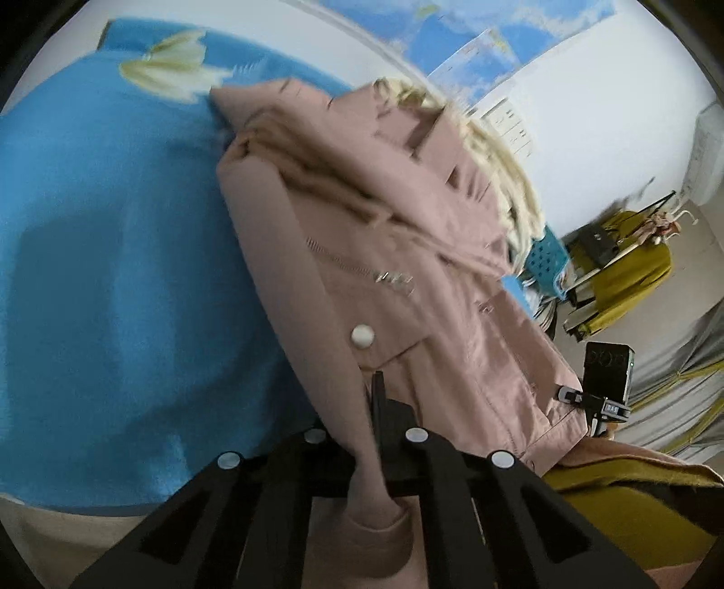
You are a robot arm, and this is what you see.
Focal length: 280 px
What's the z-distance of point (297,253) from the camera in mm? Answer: Point (297,253) sits 110 mm from the camera.
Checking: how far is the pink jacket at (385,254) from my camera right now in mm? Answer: From the viewpoint of this photo, the pink jacket at (385,254) is 215 mm away.
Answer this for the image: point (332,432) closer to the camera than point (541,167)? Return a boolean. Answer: true
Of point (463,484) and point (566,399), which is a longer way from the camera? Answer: Comparing how far point (463,484) and point (566,399) are from the camera, the farther is point (566,399).
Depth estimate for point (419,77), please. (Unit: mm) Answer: The photo places point (419,77) at a depth of 393 mm.
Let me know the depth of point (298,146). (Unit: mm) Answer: The z-distance from the camera to point (298,146) is 190 mm.
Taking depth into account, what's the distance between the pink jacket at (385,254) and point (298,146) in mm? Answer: As the crow flies, the pink jacket at (385,254) to point (298,146) is 113 mm.
